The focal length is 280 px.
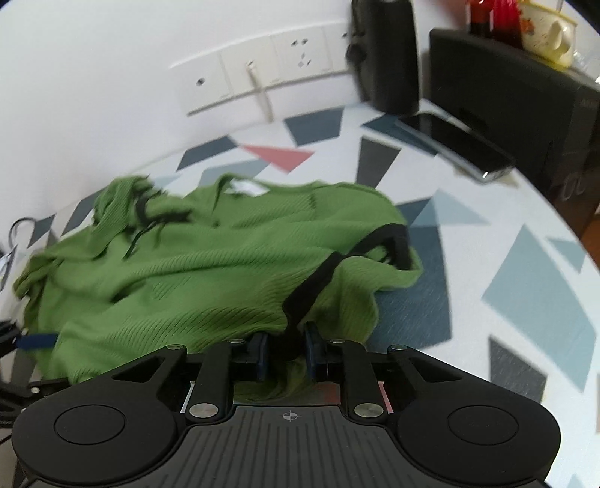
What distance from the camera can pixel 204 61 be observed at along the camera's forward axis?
360mm

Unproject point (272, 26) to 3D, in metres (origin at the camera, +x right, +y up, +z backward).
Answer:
(-0.024, 0.373, -0.332)

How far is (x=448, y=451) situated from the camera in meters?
0.040

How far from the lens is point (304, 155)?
348 mm

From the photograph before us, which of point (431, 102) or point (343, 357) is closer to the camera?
point (343, 357)

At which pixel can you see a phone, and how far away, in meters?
(458,146), 0.283 meters

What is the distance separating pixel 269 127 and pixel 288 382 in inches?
16.40

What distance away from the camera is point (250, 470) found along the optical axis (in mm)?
40

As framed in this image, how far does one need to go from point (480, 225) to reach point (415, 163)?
116mm

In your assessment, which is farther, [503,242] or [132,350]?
[503,242]

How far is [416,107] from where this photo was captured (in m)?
0.375

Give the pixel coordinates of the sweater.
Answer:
(210, 270)

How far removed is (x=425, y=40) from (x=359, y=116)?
0.653ft

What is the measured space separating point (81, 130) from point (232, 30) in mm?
335

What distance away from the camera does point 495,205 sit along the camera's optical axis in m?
0.229

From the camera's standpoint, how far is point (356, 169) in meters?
0.307

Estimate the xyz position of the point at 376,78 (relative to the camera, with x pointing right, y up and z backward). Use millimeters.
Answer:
(139, 285, -357)

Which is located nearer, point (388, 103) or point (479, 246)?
point (479, 246)

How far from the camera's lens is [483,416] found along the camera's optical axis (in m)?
0.048
